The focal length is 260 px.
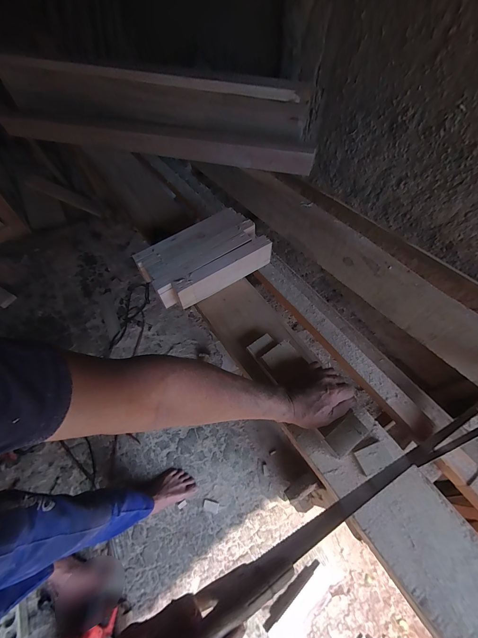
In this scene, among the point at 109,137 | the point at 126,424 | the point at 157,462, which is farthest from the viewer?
the point at 157,462

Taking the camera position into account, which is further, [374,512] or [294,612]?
[294,612]

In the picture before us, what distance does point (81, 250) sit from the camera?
5.115 ft

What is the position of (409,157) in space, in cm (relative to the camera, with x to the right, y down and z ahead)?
(48.8, -46.0, 75.5)

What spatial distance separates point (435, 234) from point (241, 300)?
2.148 feet

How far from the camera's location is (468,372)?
61.6cm

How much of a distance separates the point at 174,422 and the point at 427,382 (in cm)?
120.9

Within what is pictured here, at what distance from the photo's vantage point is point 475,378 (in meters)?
0.611

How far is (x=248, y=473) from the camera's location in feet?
3.381

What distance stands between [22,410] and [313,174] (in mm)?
1157

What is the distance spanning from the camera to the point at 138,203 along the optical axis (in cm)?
122.5

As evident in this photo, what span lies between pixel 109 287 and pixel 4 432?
1.411 m

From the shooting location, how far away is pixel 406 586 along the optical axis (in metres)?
0.366

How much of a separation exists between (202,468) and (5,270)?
4.968 ft

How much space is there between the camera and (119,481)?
1025 mm

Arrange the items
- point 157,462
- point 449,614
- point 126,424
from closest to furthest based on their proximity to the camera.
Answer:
point 126,424 → point 449,614 → point 157,462

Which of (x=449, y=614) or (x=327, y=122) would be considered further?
(x=327, y=122)

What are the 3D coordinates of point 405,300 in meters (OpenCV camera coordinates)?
(0.407, -0.046, 0.644)

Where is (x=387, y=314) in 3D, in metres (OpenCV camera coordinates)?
(0.398, -0.011, 0.706)

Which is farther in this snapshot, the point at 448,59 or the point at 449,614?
the point at 448,59

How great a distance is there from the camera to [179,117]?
880 mm

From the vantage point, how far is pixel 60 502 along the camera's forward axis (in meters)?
0.564

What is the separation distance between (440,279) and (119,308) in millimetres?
1398
